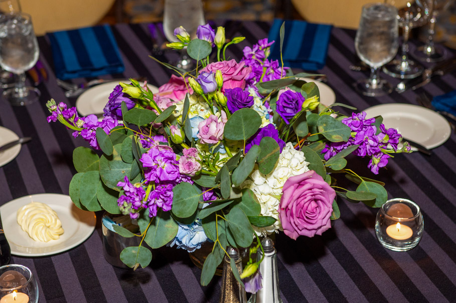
> is the glass votive holder at column 399, row 225 behind the white hydrangea at column 275, row 184 depth-wise
Yes.
> Along the viewing direction, how far away is the folded navy napkin at column 85, row 53 in meters?
1.69
> Which one is closer to the lens, the stemmed glass at column 376, row 45 or the spot at pixel column 233, row 177, in this image?
spot at pixel column 233, row 177
> Give the depth of the floral centerpiece relative to the camera. Use meters.
1.08
